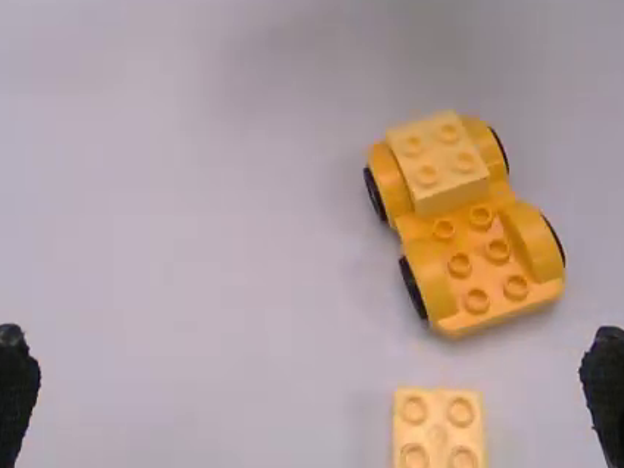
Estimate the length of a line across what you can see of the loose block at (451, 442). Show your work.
Real size ≈ 3.2 cm
Edges: (392, 442), (486, 442)
Apparent size = 486 − 392 = 94 px
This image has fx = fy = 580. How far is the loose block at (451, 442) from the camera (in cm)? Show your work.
Depth = focal length × real size / apparent size = 580 × 3.2 / 94 = 19.7 cm
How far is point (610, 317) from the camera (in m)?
0.224
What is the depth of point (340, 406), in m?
0.229
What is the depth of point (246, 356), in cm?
25.0
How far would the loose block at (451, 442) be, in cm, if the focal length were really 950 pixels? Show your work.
Depth = focal length × real size / apparent size = 950 × 3.2 / 94 = 32.3 cm
